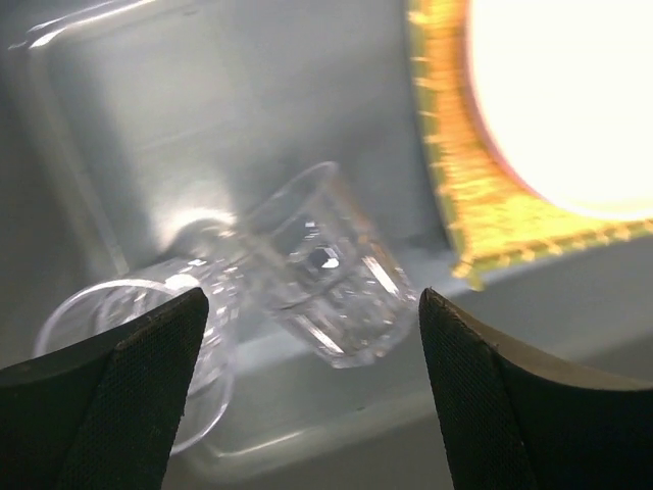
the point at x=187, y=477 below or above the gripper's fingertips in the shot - Below.
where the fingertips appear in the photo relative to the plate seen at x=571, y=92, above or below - Below.
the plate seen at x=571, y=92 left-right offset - Right 5.9 inches.
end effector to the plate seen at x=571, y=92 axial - 5.5 inches.
